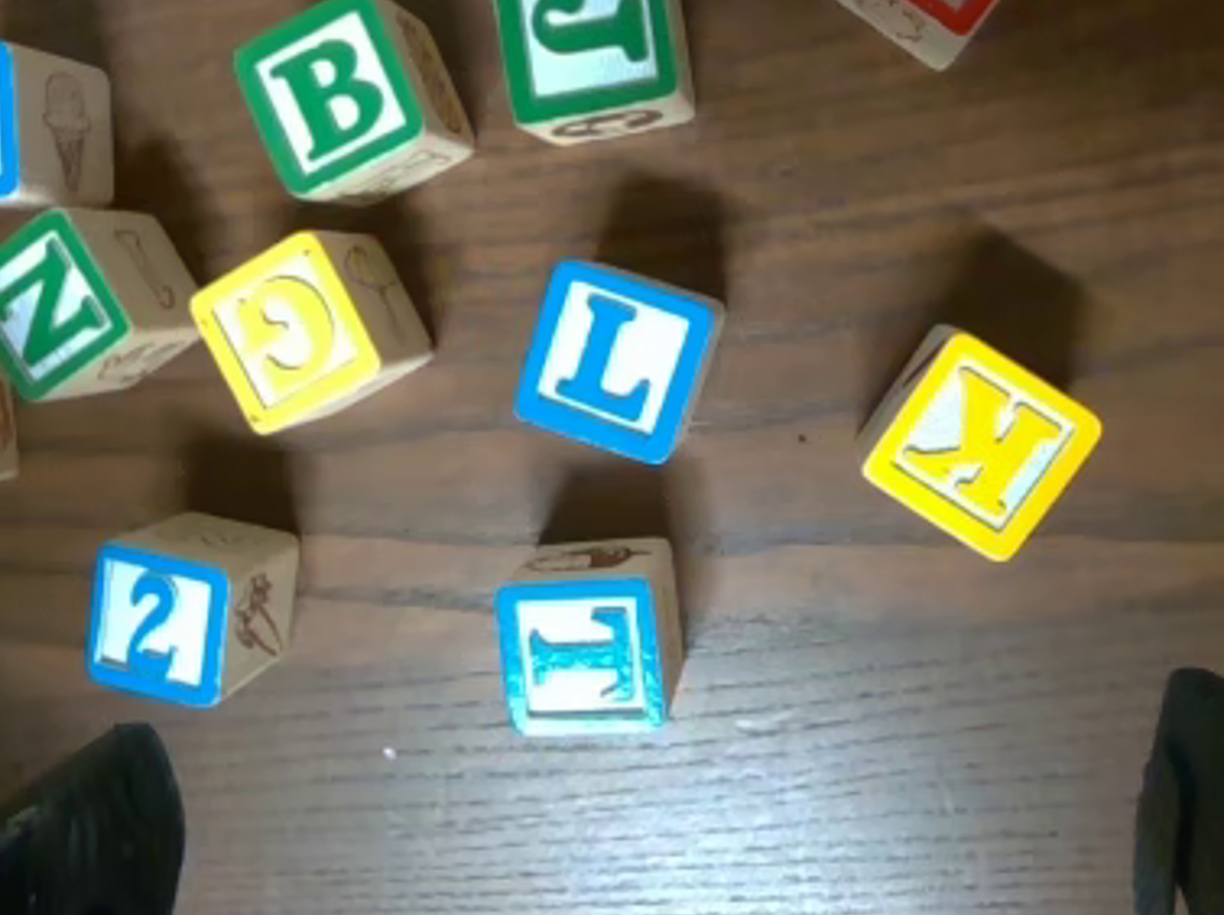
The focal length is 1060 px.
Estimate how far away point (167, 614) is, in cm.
21.0
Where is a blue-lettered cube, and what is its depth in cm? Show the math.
Position in the image: (624, 329)
Edges: (533, 335), (700, 387)
Span in the image = √((700 - 533)² + (387 - 335)²) = 175 px
Actual span ≈ 3.2 cm
Depth = focal length · actual span / span in the image = 1060 · 3.2 / 175 = 19.4 cm
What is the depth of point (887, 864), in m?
0.223
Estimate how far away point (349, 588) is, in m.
0.236
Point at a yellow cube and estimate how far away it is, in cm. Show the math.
Position in the image: (313, 332)
Edges: (223, 369), (397, 282)
Span in the image = √((397 - 223)² + (369 - 282)²) = 195 px
Actual span ≈ 3.8 cm
Depth = focal length · actual span / span in the image = 1060 · 3.8 / 195 = 20.7 cm
